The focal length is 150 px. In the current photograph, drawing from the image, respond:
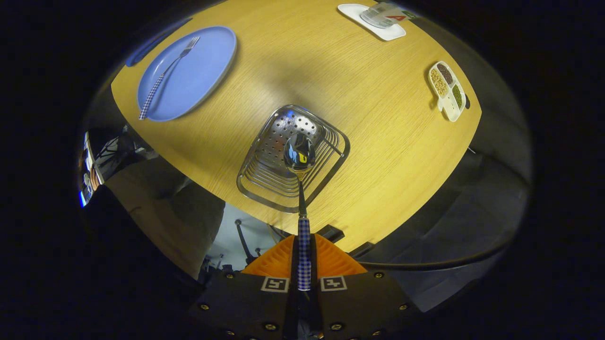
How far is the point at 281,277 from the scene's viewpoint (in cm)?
7.2

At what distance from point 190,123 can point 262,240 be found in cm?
131.1

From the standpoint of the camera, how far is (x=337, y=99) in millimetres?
196

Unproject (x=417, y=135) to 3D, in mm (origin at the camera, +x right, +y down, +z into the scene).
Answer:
(217, -92, 236)

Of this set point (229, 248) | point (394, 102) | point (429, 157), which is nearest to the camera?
point (394, 102)

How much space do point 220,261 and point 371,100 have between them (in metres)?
2.01

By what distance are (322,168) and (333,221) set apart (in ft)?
0.46

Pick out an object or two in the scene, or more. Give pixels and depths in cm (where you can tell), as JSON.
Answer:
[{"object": "white divided dish", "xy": [449, 92]}, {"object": "wire cutlery holder", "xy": [264, 184]}, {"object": "blue plate", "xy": [207, 66]}, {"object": "white tray", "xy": [392, 33]}, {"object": "table", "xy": [378, 141], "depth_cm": 23.5}, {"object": "fork", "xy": [155, 88]}]

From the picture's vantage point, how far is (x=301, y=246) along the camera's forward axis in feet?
0.38

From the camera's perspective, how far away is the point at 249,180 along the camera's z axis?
9.52 inches

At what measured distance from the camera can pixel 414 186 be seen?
0.30 m

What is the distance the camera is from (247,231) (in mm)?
1168

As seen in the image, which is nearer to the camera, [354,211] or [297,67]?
[297,67]

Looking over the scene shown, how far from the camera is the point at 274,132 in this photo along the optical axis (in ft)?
0.69

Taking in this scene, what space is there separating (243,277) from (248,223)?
121.4 centimetres

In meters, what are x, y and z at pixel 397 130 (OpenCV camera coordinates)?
(0.160, -0.093, 0.228)

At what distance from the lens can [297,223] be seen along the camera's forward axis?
30.4cm

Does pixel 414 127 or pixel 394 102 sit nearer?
pixel 394 102
